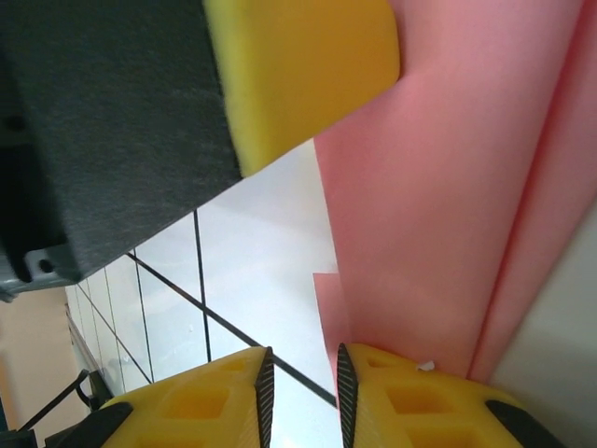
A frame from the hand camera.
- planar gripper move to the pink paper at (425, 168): Right: 2 cm / up: 5 cm.
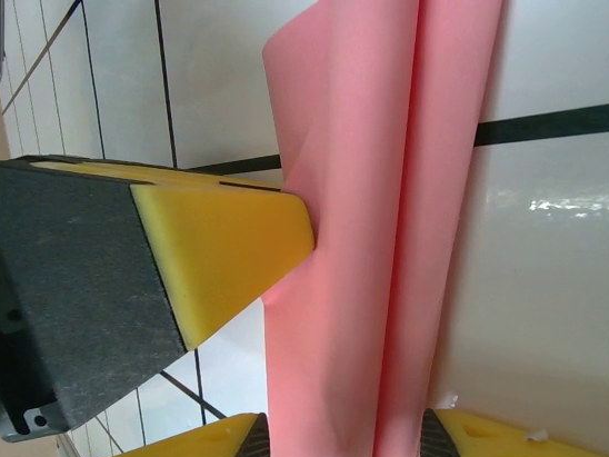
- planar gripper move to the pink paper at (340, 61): Left: 0 cm / up: 7 cm.
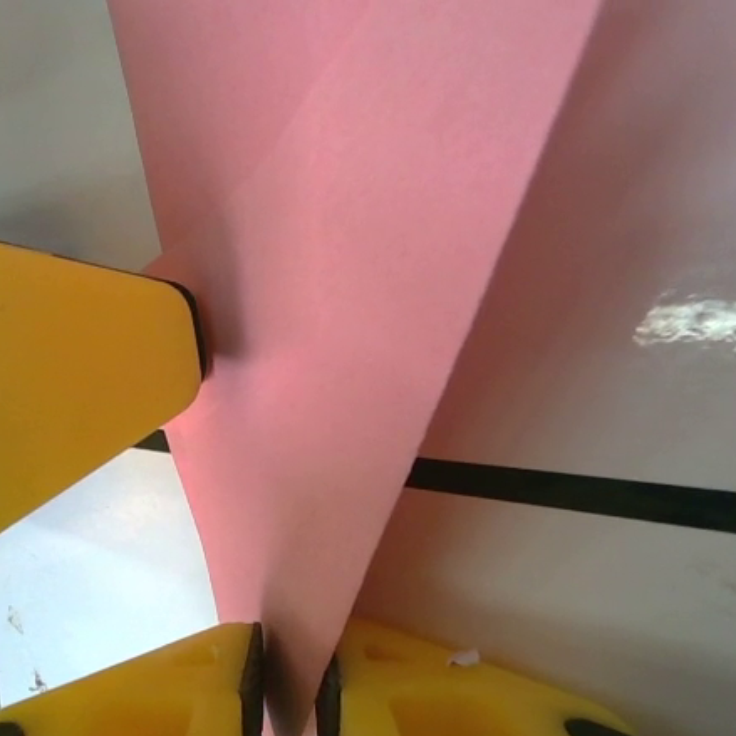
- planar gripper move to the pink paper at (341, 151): Right: 1 cm / up: 6 cm.
